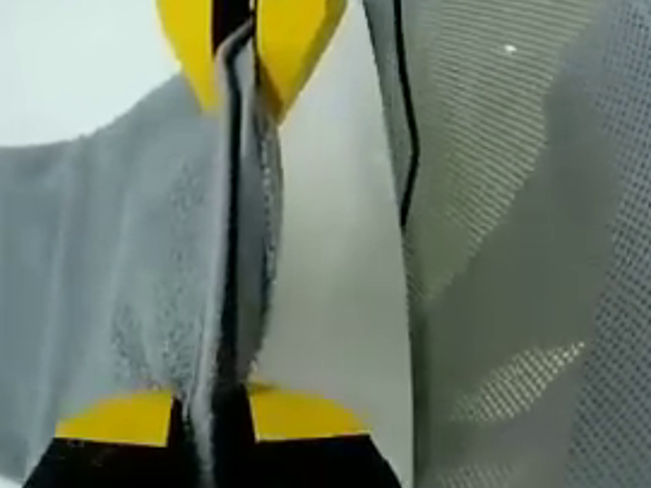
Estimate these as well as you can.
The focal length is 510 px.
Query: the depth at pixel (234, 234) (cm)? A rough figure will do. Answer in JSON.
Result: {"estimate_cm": 12}
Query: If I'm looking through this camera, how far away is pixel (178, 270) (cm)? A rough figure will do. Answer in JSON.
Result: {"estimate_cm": 13}
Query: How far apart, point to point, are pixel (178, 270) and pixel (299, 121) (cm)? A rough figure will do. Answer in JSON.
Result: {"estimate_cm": 19}
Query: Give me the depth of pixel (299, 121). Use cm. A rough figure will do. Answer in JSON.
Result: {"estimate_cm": 30}
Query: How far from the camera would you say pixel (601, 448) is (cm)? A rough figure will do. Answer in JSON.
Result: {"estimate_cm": 18}
